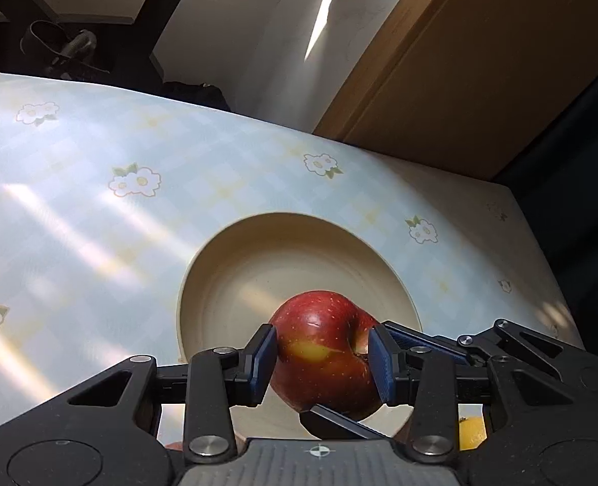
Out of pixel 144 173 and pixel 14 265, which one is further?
pixel 144 173

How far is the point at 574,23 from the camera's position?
1.046 feet

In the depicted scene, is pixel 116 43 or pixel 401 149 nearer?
pixel 401 149

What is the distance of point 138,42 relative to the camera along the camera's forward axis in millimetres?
582

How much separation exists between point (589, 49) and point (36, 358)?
0.676 metres

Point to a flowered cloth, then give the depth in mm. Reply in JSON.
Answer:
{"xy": [74, 205], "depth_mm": 256}

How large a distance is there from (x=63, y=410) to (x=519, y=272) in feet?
1.746

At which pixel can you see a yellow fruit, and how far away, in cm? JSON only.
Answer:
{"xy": [472, 431], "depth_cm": 25.0}

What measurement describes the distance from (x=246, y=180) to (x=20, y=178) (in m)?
0.206

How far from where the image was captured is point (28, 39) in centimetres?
36.0

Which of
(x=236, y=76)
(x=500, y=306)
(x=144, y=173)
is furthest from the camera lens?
(x=236, y=76)

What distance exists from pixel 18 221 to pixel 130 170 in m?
0.107

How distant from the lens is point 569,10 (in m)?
0.302

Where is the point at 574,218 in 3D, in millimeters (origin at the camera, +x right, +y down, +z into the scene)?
(465, -42, 517)

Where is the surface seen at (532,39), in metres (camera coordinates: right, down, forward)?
(0.280, -0.250, 0.347)

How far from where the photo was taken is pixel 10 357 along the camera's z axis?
17.9 cm

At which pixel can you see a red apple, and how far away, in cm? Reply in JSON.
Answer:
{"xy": [325, 370], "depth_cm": 14.1}

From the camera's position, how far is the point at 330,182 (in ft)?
1.288

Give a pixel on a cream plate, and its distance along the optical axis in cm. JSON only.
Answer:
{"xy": [247, 276], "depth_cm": 28.3}

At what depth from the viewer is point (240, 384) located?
0.095 meters

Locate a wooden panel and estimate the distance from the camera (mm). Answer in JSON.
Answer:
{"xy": [505, 28], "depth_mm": 335}

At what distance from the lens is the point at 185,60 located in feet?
3.000
